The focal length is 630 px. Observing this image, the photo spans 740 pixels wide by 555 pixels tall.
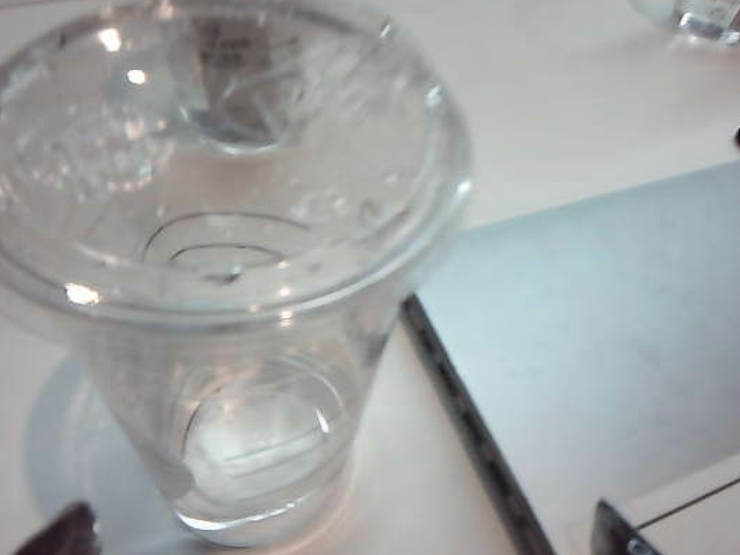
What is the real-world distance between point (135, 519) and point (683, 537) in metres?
0.185

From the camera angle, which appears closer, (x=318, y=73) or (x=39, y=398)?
(x=318, y=73)

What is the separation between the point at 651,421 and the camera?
238mm

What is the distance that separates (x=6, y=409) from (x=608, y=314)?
0.240 metres

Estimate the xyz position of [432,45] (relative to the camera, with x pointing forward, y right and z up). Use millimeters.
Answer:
(434, 43, 159)

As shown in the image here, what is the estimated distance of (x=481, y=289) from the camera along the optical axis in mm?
272

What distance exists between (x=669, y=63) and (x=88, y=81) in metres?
0.443

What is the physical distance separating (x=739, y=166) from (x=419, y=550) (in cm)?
27.1

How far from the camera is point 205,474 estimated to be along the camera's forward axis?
162mm

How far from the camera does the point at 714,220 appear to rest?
312 mm

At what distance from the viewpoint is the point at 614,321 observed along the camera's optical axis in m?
0.267

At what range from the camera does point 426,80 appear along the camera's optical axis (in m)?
0.400

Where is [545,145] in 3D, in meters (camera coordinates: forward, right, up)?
(0.376, 0.105, 0.079)

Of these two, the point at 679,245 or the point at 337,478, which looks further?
the point at 679,245

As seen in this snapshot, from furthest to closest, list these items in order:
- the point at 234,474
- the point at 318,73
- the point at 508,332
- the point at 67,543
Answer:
the point at 508,332 > the point at 234,474 > the point at 318,73 > the point at 67,543

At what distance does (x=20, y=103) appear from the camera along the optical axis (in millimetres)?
113

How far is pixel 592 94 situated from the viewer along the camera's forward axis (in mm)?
417

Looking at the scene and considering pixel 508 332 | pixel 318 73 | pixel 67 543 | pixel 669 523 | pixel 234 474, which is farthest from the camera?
pixel 508 332

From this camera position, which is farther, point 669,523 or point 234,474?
point 669,523

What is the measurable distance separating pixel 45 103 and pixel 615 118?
36.5 centimetres

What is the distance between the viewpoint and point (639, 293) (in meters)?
0.278

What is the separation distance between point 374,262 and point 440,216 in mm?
205

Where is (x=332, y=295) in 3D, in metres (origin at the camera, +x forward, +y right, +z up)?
(0.104, -0.006, -0.003)
